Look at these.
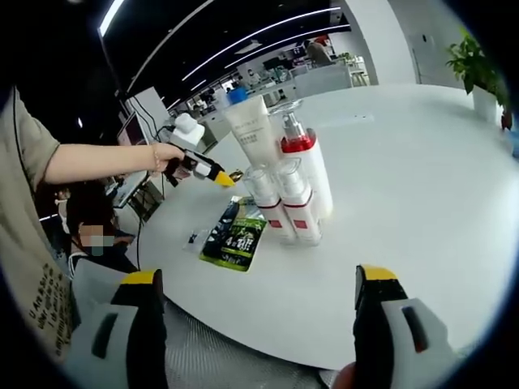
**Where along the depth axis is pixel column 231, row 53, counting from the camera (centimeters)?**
360.2 centimeters

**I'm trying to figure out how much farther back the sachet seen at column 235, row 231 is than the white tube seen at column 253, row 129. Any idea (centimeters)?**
10.0 centimeters

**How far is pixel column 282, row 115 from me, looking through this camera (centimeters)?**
16.6 centimeters

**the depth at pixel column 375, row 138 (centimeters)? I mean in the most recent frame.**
31.9 centimeters

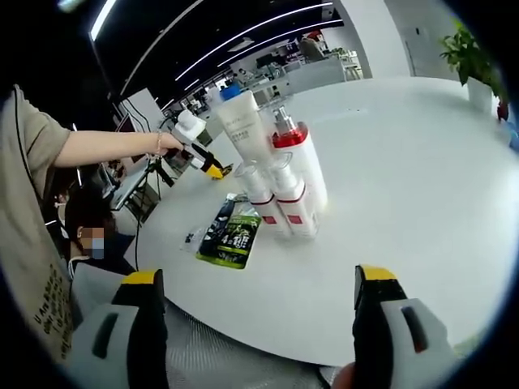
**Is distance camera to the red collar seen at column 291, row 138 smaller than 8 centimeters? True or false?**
false

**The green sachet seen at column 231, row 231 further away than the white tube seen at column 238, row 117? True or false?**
true

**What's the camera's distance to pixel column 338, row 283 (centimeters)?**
15.3 centimeters

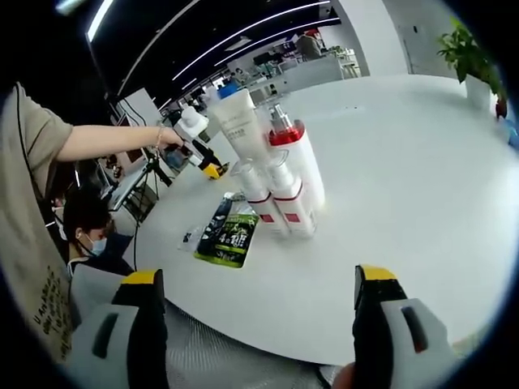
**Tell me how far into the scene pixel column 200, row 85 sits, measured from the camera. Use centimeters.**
412.5 centimeters

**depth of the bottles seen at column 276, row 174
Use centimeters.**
15.5 centimeters

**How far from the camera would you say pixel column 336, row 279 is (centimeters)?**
15.5 centimeters

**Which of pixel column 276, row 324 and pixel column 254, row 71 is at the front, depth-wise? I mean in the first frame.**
pixel column 276, row 324

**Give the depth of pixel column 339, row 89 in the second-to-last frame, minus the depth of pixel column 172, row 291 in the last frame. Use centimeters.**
42.9 centimeters

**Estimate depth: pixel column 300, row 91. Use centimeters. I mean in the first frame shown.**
104.7 centimeters

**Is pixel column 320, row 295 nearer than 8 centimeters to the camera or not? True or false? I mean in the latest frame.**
false

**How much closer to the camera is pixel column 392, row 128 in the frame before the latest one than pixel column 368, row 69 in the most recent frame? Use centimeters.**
117.9 centimeters

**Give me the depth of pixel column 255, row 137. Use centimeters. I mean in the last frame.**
19.1 centimeters

